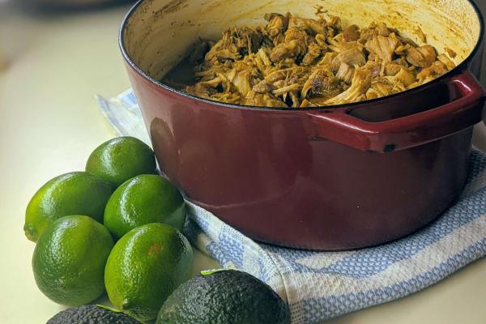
(1) Ranking the spot at pixel (44, 139) and the green lime seen at (147, 269) by distance from the camera, which comes out farther?
Solution: the spot at pixel (44, 139)
(2) what depth is the spot at pixel (36, 169) at
Give it in m.
Solution: about 0.821 meters
(3) What's the camera depth reading for the spot at pixel (341, 142)? Give it in m.
Solution: about 0.602 meters
(4) What's the distance from my viewpoint to the spot at pixel (484, 174)? Give it in m.
Solution: about 0.717 meters
(5) Measure the green lime seen at (147, 269) to the spot at pixel (341, 142), straight line. Give it in m.
Solution: about 0.146 meters
